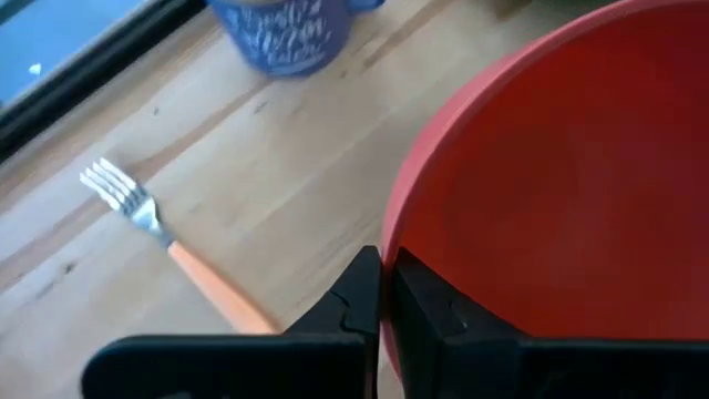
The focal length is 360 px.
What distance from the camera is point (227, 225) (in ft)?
0.933

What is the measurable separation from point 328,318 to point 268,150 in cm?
24.7

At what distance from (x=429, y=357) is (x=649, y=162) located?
0.128 m

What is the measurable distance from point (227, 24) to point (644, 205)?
0.858 feet

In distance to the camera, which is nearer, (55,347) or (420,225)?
(420,225)

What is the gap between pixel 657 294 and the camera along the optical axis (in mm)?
143

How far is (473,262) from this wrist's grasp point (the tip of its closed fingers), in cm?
4.6

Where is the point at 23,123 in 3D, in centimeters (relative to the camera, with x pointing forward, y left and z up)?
(29.3, 27.5, 6.5)

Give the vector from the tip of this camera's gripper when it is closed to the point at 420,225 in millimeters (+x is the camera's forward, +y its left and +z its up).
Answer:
(13, -11, 11)

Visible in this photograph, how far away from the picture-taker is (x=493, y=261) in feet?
0.465

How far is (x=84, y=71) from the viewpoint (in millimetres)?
296

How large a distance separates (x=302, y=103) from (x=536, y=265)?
220 millimetres

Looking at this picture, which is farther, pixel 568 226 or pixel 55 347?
pixel 55 347

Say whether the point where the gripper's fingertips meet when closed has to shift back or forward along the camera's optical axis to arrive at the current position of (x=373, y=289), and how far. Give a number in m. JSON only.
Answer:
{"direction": "back", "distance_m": 0.033}

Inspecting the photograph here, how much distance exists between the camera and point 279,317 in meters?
0.272

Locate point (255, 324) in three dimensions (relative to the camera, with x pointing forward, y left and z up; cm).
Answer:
(26.4, 7.5, -9.0)

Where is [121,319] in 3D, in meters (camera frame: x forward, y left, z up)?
(0.277, 0.184, -0.092)

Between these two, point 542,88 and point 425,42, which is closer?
point 542,88

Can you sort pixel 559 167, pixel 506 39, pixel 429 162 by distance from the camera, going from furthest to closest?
1. pixel 506 39
2. pixel 559 167
3. pixel 429 162

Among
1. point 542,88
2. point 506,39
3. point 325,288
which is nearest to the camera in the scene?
point 542,88

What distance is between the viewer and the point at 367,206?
0.282m

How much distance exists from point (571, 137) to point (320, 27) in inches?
7.38

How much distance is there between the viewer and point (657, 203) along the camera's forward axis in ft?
0.458

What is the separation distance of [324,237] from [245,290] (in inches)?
2.87

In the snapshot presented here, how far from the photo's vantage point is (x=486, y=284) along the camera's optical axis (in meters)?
0.141

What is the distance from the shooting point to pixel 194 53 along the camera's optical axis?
0.308 m

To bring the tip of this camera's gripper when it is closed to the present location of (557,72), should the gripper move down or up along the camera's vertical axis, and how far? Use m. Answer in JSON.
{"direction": "up", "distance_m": 0.061}
